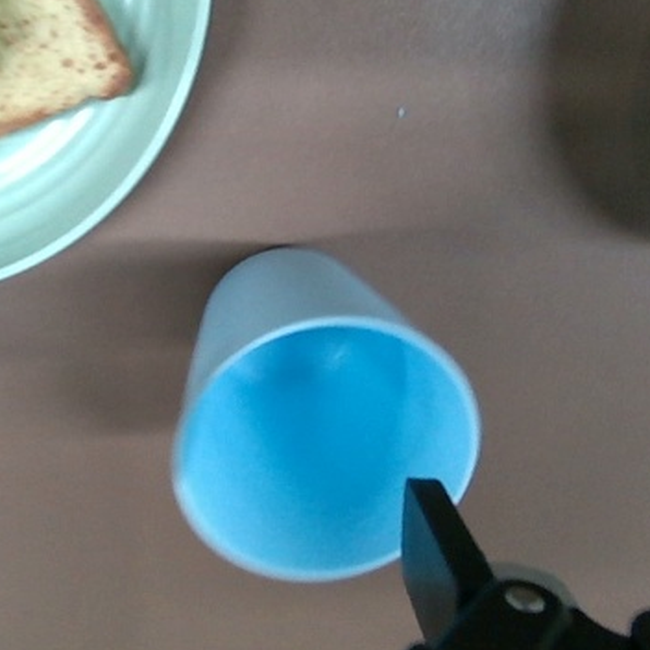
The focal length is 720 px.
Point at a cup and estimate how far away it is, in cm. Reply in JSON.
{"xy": [320, 401], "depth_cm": 25.2}
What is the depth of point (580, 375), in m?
0.274
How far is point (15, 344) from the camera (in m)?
0.254
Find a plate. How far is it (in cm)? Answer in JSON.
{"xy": [4, 204], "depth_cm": 23.0}
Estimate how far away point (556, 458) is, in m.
0.286
